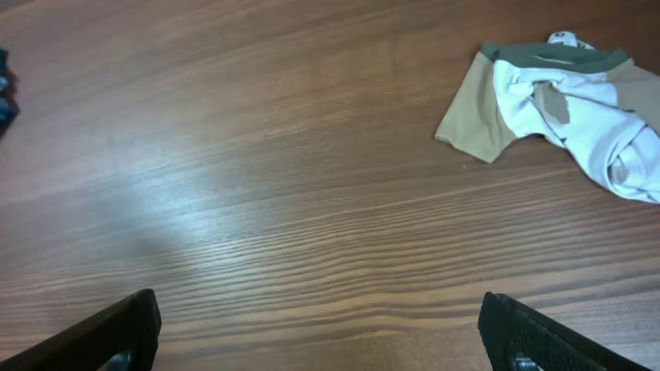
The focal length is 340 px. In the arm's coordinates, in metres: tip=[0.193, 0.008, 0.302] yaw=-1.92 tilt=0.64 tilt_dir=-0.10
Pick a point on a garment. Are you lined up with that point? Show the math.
Garment: at (562, 92)
Spot straight below the gripper: (374, 263)
Error right in the image ≈ 0.215 m
Error up in the image ≈ 0.191 m
Image right, in the arm's axes = (cos(yaw), sin(yaw)) = (cos(-1.92), sin(-1.92)) = (-0.342, -0.940)
Image up, in the arm's axes = (-sin(yaw), cos(yaw)) = (0.940, -0.342)
Move = error right · image right + error up · image up = 0.215 · (-0.342, -0.940) + 0.191 · (0.940, -0.342) = (0.106, -0.267) m
Target = tip + move = (0.193, 0.008) + (0.106, -0.267) = (0.299, -0.259) m
Distance to move = √(0.106² + (-0.267)²) = 0.287 m
Lined up (within 0.02 m)? 0.287 ≥ 0.02, so no
